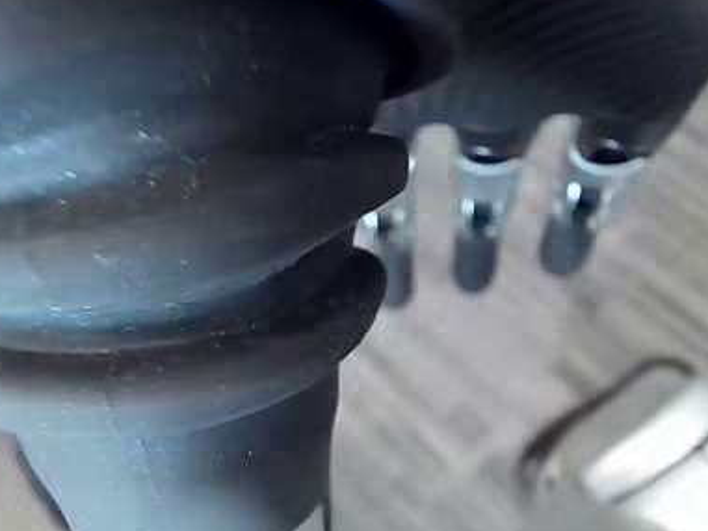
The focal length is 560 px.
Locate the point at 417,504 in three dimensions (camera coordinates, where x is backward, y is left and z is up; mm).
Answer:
(-565, -66, -252)

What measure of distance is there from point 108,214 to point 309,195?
0.018m

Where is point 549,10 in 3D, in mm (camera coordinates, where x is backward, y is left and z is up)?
(-78, -27, 34)

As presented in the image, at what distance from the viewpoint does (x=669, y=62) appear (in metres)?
0.089

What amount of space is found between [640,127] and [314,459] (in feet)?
0.309

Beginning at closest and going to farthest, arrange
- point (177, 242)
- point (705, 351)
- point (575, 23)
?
point (177, 242), point (575, 23), point (705, 351)

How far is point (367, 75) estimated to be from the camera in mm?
63

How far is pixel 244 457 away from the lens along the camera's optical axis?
69 millimetres

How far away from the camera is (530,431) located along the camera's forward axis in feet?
1.733

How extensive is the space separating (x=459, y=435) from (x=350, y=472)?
134 mm

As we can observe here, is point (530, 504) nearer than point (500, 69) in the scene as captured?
No

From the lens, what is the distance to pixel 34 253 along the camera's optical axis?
54 mm

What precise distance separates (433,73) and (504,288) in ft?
1.696

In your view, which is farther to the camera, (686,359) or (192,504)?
(686,359)

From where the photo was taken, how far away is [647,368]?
495 mm

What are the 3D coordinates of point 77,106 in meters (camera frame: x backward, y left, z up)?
(-0.049, 0.022, 0.013)

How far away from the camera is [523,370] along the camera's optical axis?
1.778 feet

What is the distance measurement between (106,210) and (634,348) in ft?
1.770

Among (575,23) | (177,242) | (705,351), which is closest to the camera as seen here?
(177,242)

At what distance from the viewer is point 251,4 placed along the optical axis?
51mm

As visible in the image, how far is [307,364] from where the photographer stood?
65 millimetres

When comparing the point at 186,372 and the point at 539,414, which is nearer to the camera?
the point at 186,372

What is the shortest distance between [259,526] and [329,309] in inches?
1.27
